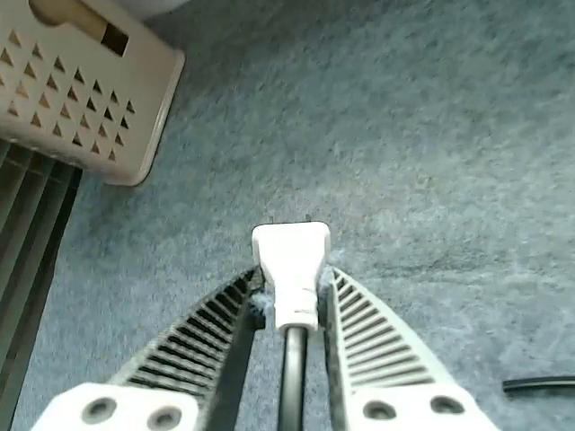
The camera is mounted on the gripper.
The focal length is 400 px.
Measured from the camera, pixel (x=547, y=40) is 8.0in away.
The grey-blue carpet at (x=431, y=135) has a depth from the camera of 8.6in.
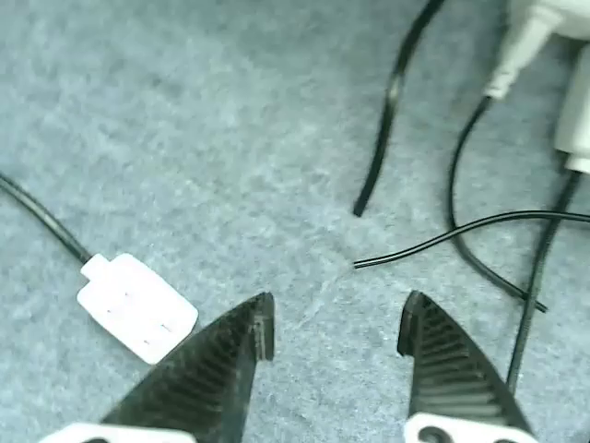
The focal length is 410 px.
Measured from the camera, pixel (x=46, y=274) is 8.1in away.
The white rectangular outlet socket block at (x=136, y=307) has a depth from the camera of 7.5in.
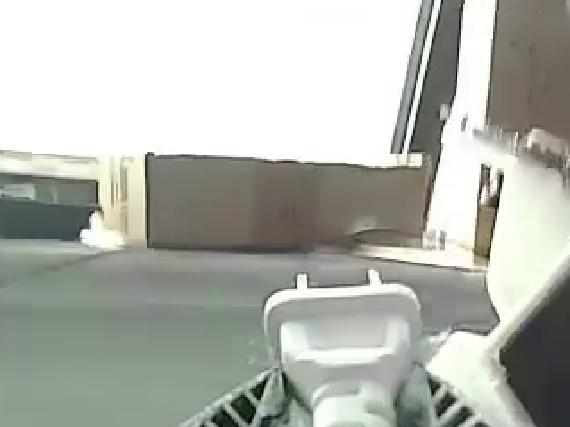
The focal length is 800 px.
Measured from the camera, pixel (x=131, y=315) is 19.1in away.
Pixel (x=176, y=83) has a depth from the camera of 36.3in.
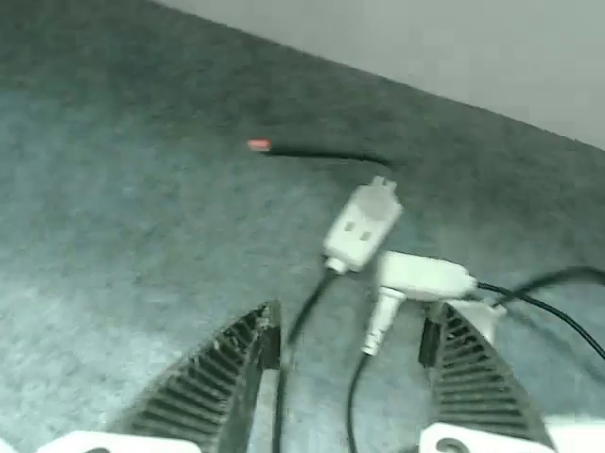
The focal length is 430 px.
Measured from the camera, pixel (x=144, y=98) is 12.2in away.
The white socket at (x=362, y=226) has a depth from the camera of 10.2in.
